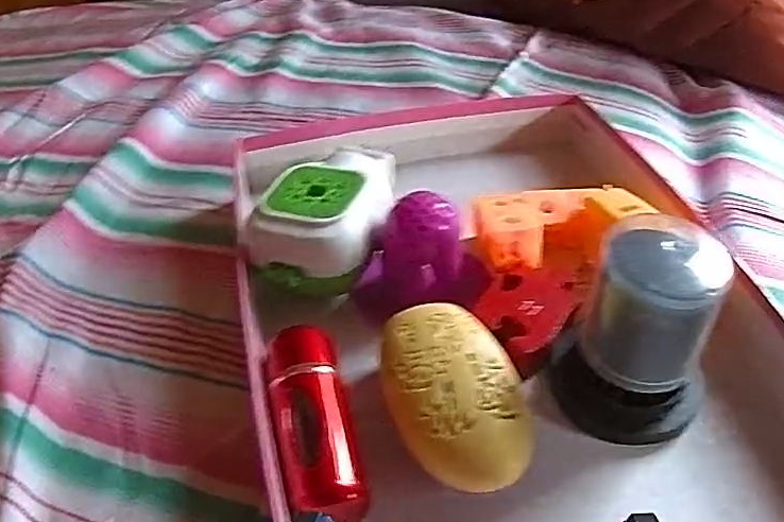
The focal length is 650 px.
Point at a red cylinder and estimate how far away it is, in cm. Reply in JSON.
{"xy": [321, 467], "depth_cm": 18.7}
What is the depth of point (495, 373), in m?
0.206
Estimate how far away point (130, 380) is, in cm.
23.3
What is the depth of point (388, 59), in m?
0.422
